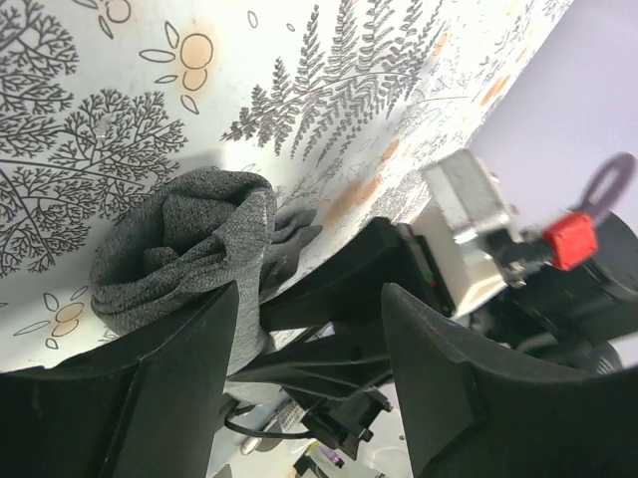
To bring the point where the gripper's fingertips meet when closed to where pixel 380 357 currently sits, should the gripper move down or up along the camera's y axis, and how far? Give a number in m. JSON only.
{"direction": "down", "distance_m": 0.041}

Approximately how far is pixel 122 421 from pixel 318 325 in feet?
0.657

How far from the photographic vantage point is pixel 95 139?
98mm

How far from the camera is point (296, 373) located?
0.779 feet

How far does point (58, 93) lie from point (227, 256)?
6.4 centimetres

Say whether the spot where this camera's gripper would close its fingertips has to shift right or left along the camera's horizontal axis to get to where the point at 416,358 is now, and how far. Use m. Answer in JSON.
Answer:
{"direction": "right", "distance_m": 0.028}

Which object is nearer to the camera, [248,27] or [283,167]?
[248,27]

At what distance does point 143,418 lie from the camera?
0.069m

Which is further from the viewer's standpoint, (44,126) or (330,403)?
(330,403)

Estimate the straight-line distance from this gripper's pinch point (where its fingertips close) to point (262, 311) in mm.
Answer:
95

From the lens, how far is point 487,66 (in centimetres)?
35.7

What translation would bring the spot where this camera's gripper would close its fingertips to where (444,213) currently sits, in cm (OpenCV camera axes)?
(5.7, -3.0, 1.5)

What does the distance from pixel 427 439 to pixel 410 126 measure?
0.249 metres

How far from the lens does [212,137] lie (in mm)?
132

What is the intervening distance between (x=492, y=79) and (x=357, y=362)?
0.355m

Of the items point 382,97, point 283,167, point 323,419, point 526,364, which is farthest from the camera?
point 323,419

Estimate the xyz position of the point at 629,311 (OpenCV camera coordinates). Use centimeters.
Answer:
(16.5, 3.6, 20.1)

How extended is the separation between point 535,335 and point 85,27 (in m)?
0.274

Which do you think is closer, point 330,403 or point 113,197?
point 113,197

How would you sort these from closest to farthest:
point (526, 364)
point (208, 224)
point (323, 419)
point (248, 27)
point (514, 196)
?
point (526, 364), point (248, 27), point (208, 224), point (323, 419), point (514, 196)

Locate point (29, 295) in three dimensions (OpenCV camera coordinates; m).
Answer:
(-0.083, 0.016, 0.114)

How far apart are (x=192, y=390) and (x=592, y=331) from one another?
22.4 cm

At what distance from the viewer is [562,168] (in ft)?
1.826

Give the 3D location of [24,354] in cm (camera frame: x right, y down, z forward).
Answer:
(-9.6, 3.7, 12.9)

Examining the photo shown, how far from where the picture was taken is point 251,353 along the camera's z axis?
218 millimetres

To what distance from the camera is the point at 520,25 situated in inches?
13.84

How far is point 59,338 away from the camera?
138mm
